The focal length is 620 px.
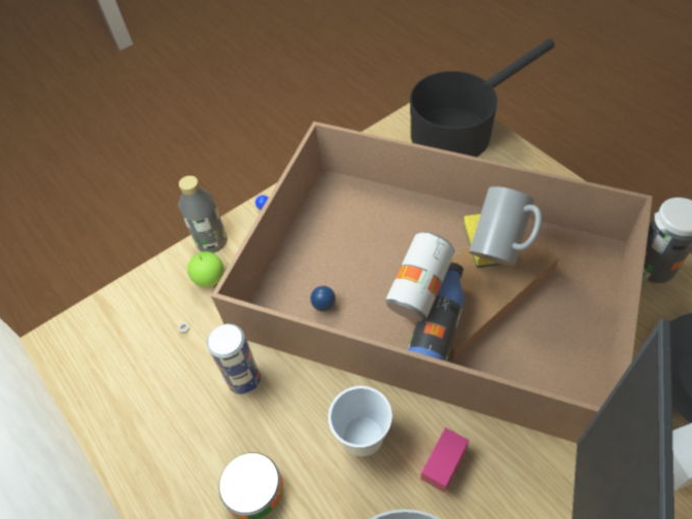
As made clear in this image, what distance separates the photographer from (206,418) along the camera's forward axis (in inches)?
37.54

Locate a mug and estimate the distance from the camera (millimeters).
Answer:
[505, 226], 945 millimeters

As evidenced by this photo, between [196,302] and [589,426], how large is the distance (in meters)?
0.659

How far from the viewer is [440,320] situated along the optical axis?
0.919 m

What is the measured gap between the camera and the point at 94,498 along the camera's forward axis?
0.805 metres

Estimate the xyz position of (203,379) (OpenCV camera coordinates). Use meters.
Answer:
(-0.224, 0.189, 0.992)

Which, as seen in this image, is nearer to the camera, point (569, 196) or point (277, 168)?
point (569, 196)

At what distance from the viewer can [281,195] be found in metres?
1.078

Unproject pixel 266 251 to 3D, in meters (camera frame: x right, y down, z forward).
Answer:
(-0.137, -0.013, 1.077)

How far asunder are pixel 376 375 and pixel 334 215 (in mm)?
344

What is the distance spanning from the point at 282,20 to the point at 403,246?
6.188 ft

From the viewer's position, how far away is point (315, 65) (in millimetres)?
2475

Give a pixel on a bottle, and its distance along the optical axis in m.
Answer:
[441, 318], 0.920 m

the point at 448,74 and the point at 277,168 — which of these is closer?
the point at 448,74

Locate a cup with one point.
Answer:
[360,419]

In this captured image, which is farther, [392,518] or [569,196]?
[569,196]

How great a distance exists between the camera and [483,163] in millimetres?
1064

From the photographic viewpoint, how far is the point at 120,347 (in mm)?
1037

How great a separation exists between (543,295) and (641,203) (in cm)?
21.9

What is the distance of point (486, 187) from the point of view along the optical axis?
110.9 cm
